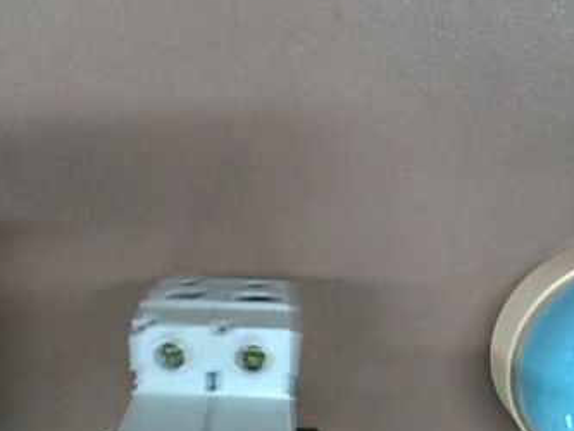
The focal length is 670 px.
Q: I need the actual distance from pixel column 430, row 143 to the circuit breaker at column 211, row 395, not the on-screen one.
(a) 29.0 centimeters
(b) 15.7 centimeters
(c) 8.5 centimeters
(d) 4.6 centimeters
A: (c)
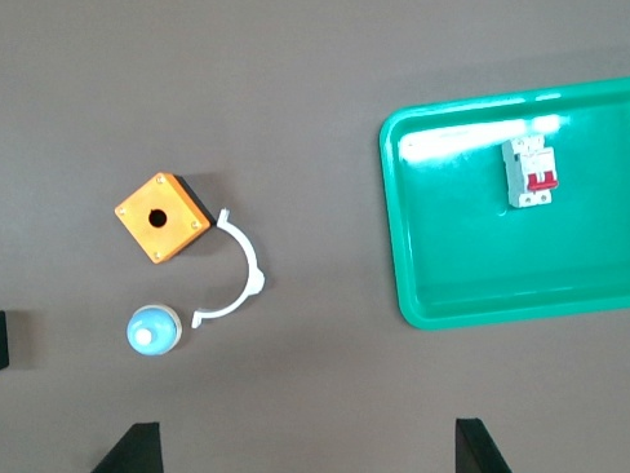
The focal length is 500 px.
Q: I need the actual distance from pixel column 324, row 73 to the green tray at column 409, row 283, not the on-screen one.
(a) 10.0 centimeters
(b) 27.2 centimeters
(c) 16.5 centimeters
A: (b)
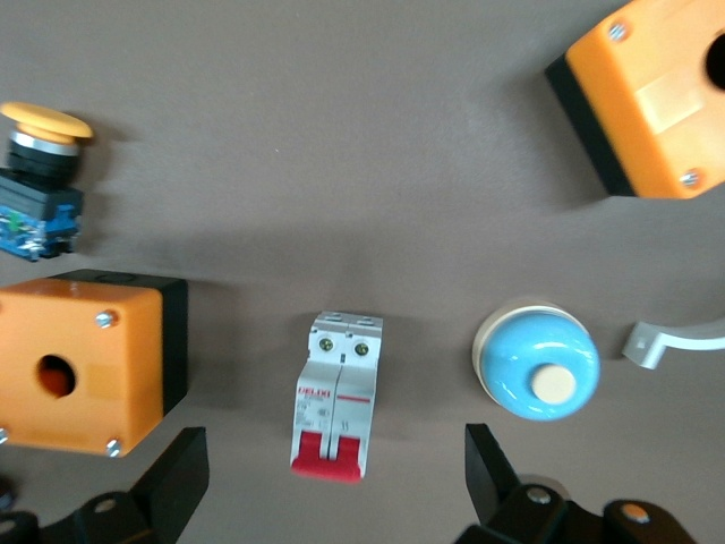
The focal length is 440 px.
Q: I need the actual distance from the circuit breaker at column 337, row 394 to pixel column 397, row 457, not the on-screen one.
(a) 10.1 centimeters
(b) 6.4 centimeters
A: (a)
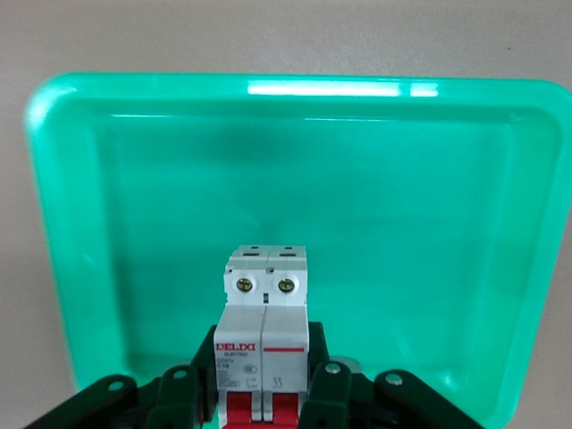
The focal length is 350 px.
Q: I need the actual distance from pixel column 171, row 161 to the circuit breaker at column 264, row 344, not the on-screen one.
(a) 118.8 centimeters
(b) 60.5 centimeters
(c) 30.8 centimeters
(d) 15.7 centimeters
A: (d)
